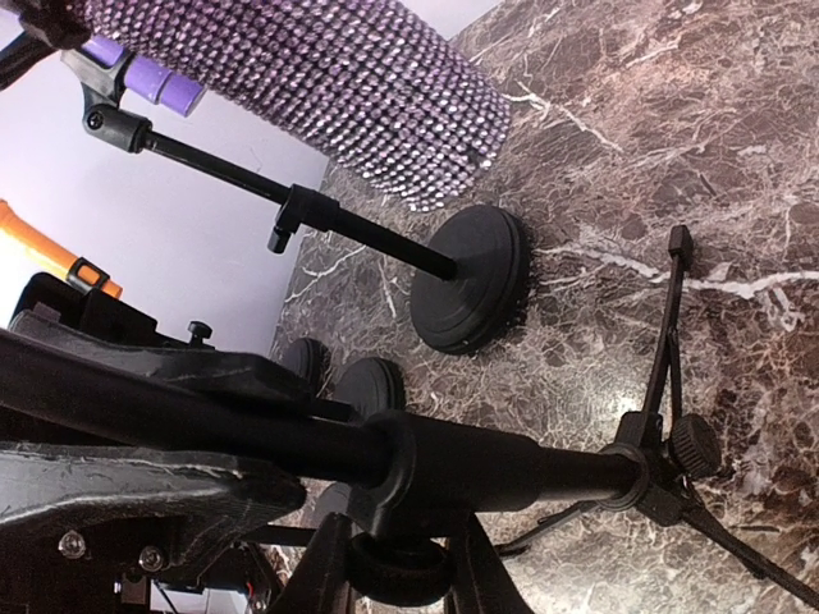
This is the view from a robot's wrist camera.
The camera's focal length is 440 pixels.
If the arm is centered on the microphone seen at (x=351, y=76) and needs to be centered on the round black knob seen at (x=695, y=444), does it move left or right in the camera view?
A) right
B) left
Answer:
A) right
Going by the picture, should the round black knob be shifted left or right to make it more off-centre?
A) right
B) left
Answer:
A) right
